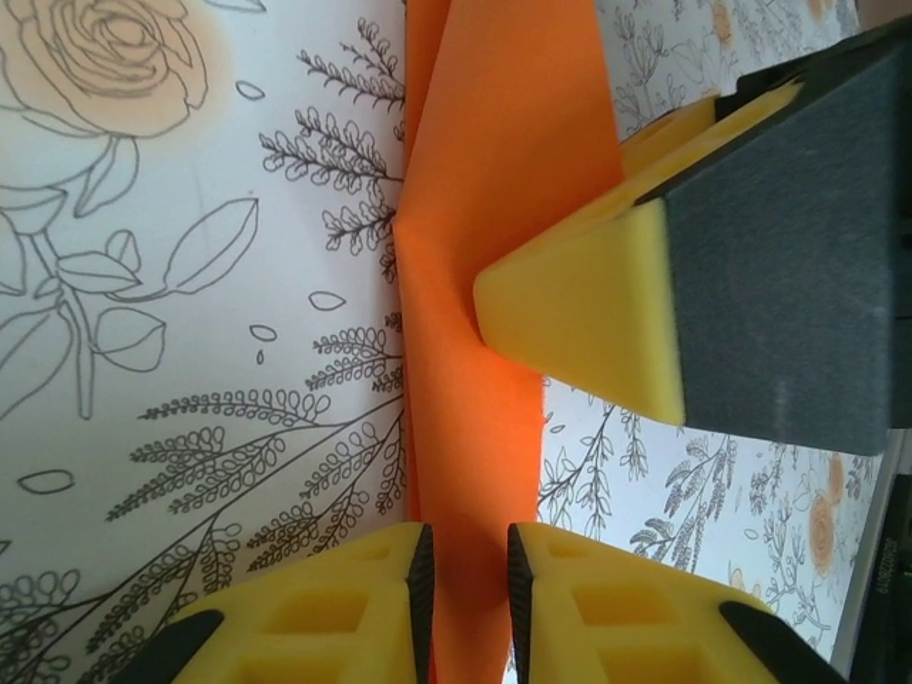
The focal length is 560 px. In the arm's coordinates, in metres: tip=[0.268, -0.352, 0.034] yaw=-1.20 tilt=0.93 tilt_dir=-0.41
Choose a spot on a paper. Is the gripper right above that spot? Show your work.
Paper: at (201, 153)
Going straight down, the gripper lands at: (432, 538)
Error right in the picture ≈ -0.042 m
Error up in the picture ≈ 0.063 m
Picture right, in the arm's axes = (cos(yaw), sin(yaw)) = (cos(-1.20), sin(-1.20)) = (0.362, -0.932)
Picture up, in the arm's axes = (-sin(yaw), cos(yaw)) = (0.932, 0.362)
Move = error right · picture right + error up · picture up = -0.042 · (0.362, -0.932) + 0.063 · (0.932, 0.362) = (0.044, 0.062) m
New position = tip + move = (0.268, -0.352) + (0.044, 0.062) = (0.312, -0.290) m
Distance to move = √(0.044² + 0.062²) = 0.076 m
Lined up (within 0.02 m)? 0.076 ≥ 0.02, so no
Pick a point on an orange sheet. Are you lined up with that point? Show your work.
Orange sheet: at (515, 148)
Going straight down, the gripper lands at: (432, 538)
Error right in the picture ≈ 0.009 m
Error up in the picture ≈ 0.073 m
Picture right, in the arm's axes = (cos(yaw), sin(yaw)) = (cos(-1.20), sin(-1.20)) = (0.362, -0.932)
Picture up, in the arm's axes = (-sin(yaw), cos(yaw)) = (0.932, 0.362)
Move = error right · picture right + error up · picture up = 0.009 · (0.362, -0.932) + 0.073 · (0.932, 0.362) = (0.071, 0.018) m
New position = tip + move = (0.268, -0.352) + (0.071, 0.018) = (0.339, -0.334) m
Distance to move = √(0.071² + 0.018²) = 0.073 m
Lined up (within 0.02 m)? 0.073 ≥ 0.02, so no
